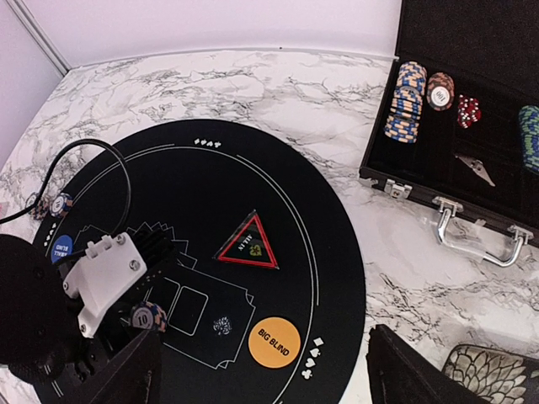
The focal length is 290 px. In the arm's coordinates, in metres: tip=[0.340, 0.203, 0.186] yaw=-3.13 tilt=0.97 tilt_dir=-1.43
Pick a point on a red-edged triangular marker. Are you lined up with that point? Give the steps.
Red-edged triangular marker: at (246, 247)
Going straight down, the gripper lands at: (299, 345)
Offset right in the image ~ -0.050 m
Offset up in the image ~ 0.101 m
Image right, in the arm's axes = (cos(yaw), sin(yaw)) = (cos(-3.13), sin(-3.13)) = (-1.000, -0.012)
Image up, in the arm's axes = (-sin(yaw), cos(yaw)) = (0.012, -1.000)
Move = offset right * image right + offset up * image up = -0.050 * (-1.000, -0.012) + 0.101 * (0.012, -1.000) = (0.051, -0.100) m
Goal = tip + move = (0.340, 0.203) + (0.051, -0.100) = (0.391, 0.103) m
Distance to move = sqrt(0.051**2 + (-0.100)**2) = 0.112 m
Lined up (within 0.02 m)? 0.112 >= 0.02, so no
